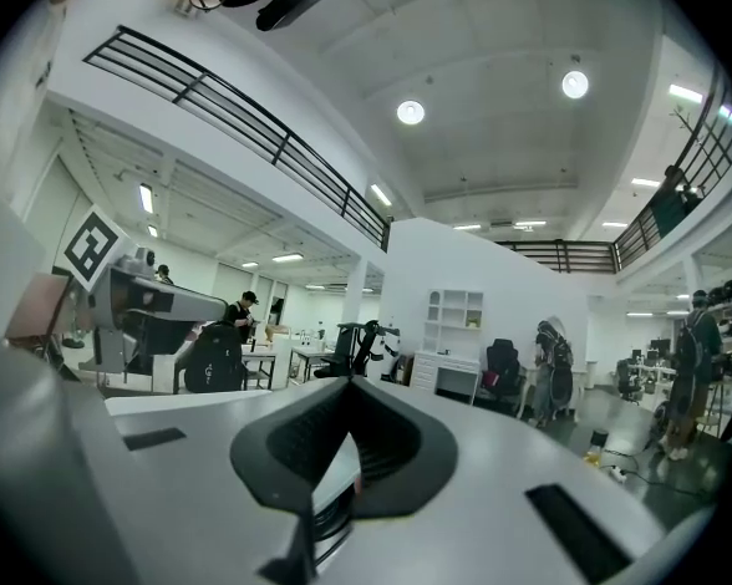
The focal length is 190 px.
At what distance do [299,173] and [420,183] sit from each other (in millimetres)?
4639

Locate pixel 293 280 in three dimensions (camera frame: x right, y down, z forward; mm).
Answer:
(-2224, -358, 5474)

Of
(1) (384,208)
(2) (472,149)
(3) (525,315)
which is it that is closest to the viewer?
(3) (525,315)

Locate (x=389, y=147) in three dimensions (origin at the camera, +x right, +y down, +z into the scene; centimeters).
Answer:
(64.9, -383.3, 420.6)

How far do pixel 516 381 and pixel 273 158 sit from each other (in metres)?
4.675

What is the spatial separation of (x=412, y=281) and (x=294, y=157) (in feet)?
10.038

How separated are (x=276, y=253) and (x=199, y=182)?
8.588 feet

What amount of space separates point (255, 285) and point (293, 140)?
4.220 m

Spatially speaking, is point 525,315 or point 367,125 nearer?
point 525,315

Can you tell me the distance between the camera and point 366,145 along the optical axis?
11.612 ft

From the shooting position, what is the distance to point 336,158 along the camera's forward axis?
10.802ft

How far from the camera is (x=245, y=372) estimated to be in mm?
1081

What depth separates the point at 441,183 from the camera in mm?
5490

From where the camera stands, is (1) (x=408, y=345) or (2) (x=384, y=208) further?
(2) (x=384, y=208)

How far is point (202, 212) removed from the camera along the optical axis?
9.089 feet

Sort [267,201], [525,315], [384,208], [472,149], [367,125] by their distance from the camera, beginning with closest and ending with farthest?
1. [267,201]
2. [525,315]
3. [367,125]
4. [472,149]
5. [384,208]

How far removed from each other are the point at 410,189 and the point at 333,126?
303.8cm

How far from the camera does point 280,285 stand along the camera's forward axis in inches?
218.25

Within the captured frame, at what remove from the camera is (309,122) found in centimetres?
265.1

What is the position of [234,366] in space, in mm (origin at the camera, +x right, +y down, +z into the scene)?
(-815, 471, 980)

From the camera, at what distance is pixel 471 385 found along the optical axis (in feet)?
8.963

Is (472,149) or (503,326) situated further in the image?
(472,149)

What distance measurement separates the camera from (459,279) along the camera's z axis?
3.197 meters
